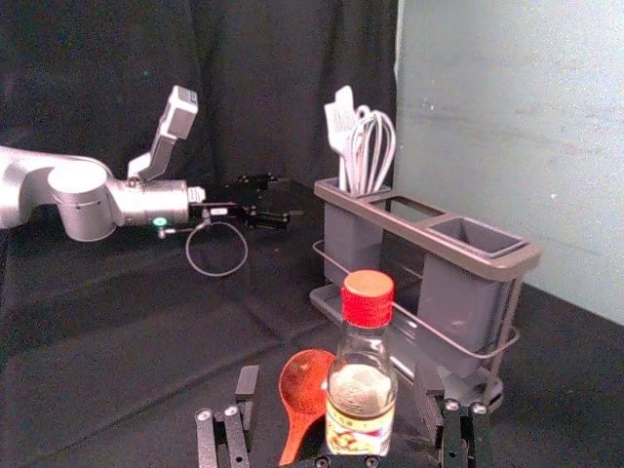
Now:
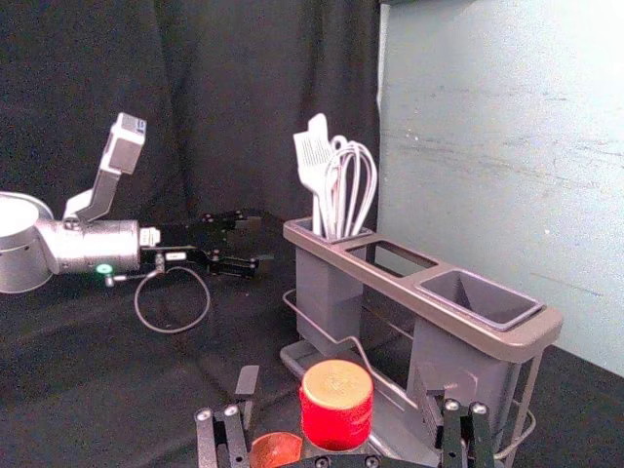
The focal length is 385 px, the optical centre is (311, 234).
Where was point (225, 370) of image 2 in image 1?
[263, 309]
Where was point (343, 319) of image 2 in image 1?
[365, 262]
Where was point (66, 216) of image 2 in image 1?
[130, 176]
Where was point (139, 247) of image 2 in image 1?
[189, 203]
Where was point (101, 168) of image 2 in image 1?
[161, 133]
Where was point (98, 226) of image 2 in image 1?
[154, 185]
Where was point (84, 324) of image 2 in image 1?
[139, 272]
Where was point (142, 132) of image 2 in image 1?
[195, 102]
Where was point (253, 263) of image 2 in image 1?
[285, 218]
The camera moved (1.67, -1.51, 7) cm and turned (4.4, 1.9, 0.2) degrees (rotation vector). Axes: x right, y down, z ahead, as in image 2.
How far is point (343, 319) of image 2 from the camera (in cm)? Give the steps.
In image 1: (365, 262)
Lens distortion: small
Without the rotation = (365, 262) rotated by (-4.4, -1.9, -0.2) degrees = (353, 292)
Shift in y = 292 - 319 = -27 px
Pixels from centre = 292 - 234 = 58 px
Depth = (focal length * move down - pixels from centre * move ahead) / shift = (385 * (-1.51) - 58 * 7) / (-27) = (-581.35 - 406) / (-27) = -987.35 / (-27) = 36.6 cm
